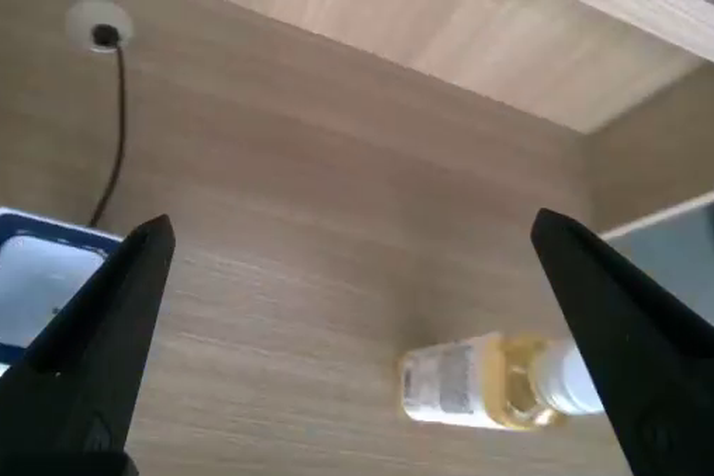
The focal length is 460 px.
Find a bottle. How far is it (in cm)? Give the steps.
Location: (489, 381)
Edges: (501, 336), (501, 428)
Size in pixels = 428 - 336 = 92 px
Physical size: about 5.3 cm
Depth = focal length * physical size / size in pixels = 460 * 5.3 / 92 = 26.5 cm
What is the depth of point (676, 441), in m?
0.073
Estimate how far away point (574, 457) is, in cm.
44.0
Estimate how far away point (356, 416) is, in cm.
38.4
